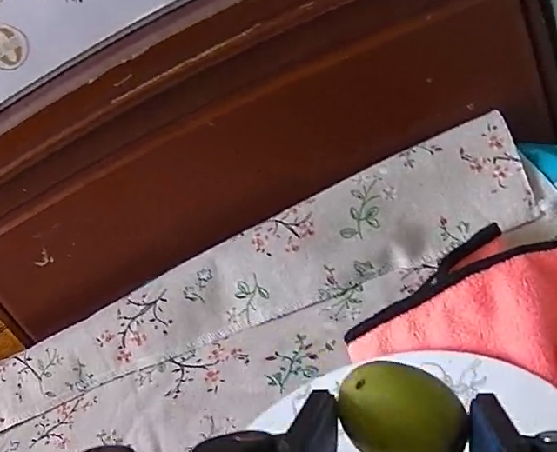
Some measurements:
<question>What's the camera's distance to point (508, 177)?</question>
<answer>Around 39.1cm.</answer>
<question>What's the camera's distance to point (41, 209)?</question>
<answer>Around 42.4cm.</answer>
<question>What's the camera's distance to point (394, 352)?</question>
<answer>Around 30.7cm.</answer>
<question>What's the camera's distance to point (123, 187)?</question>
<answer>Around 42.1cm.</answer>
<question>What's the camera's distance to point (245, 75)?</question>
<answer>Around 38.7cm.</answer>
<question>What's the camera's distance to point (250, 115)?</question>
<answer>Around 40.3cm.</answer>
